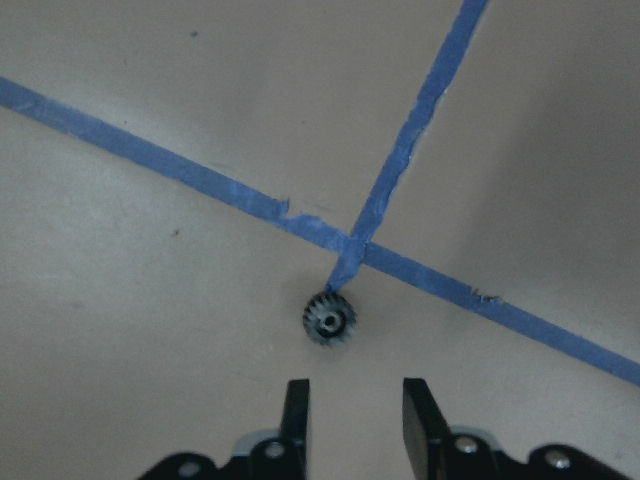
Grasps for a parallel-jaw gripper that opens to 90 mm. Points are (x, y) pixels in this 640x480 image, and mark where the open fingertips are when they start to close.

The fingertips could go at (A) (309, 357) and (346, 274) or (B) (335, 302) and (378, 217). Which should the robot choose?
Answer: A

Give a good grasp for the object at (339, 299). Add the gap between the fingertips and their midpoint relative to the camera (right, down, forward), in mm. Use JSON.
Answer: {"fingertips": [[325, 362], [333, 273]], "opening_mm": 41, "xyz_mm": [3, 34, 200]}

